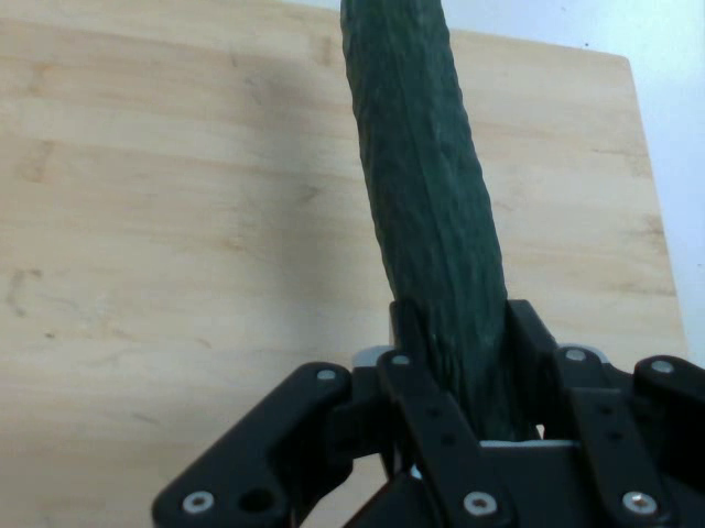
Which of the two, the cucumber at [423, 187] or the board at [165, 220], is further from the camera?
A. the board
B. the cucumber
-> A
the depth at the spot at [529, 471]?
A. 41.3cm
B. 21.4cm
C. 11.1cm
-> C
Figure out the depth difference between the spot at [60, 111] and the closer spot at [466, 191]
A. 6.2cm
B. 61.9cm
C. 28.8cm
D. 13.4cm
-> D
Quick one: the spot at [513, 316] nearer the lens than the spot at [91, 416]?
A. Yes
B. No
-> A
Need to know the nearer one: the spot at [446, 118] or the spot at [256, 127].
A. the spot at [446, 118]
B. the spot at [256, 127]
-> A
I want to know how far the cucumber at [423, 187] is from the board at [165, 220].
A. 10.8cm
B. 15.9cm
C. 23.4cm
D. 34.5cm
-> B
